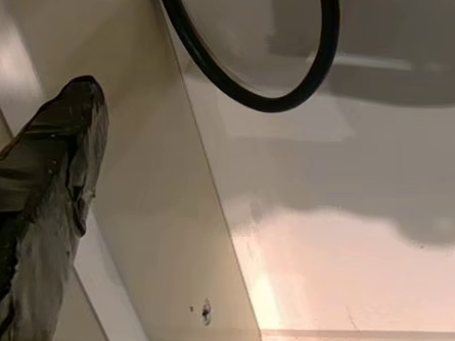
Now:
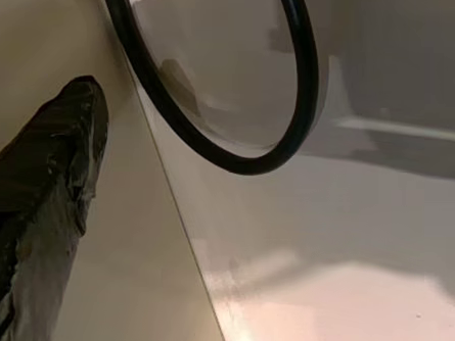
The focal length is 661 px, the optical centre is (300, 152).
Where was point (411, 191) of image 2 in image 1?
[413, 129]
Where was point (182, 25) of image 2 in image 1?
out of view
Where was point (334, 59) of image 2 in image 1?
[348, 9]
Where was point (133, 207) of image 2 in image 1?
[169, 144]
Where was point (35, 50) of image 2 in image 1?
out of view
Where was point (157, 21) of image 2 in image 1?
out of view
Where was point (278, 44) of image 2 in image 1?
out of view
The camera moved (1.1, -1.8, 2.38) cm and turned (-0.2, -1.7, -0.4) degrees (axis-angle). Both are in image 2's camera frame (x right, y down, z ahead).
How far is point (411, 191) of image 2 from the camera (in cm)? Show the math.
Match in image 1: (413, 129)
Lens distortion: small
Without the rotation = (413, 129) rotated by (0.2, 1.7, 0.4) degrees = (433, 127)
Disparity in y = 127 - 191 = -64 px
Pixels from centre = 127 - 152 = -25 px
Depth = (focal length * move down - pixels from centre * move ahead) / disparity = (661 * (-1.8) - (-25) * 2.38) / (-64) = (-1189.8 - (-59.5)) / (-64) = -1130.3 / (-64) = 17.7 cm
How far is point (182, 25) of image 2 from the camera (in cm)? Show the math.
Match in image 1: out of view, so can't triangulate
Depth: about 16.5 cm
